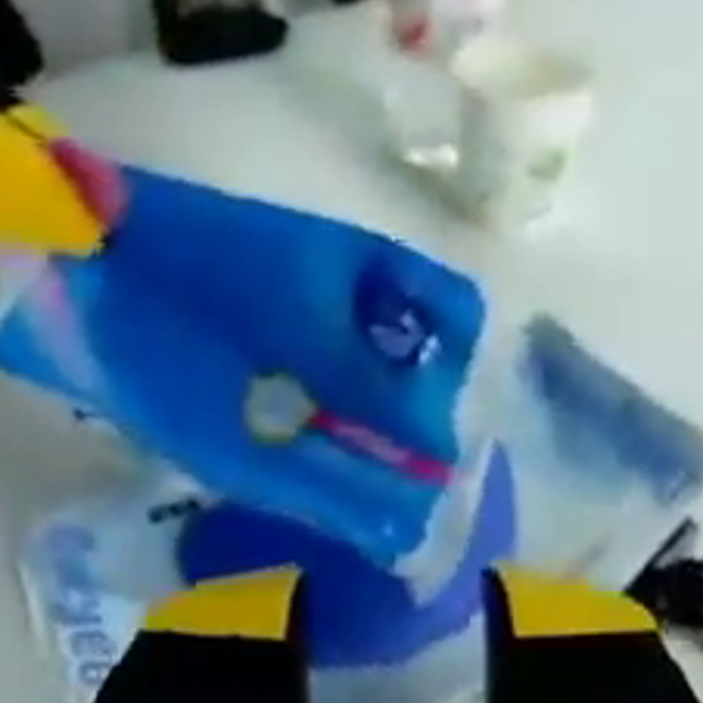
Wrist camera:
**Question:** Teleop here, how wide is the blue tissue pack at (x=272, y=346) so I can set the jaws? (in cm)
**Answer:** roughly 6.3 cm

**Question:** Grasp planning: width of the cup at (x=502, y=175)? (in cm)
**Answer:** Around 5.6 cm, I'd say.

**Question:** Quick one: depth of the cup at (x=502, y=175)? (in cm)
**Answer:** 28.9 cm, roughly.

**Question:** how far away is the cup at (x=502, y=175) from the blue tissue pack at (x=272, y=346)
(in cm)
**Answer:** Looks like 17.7 cm.

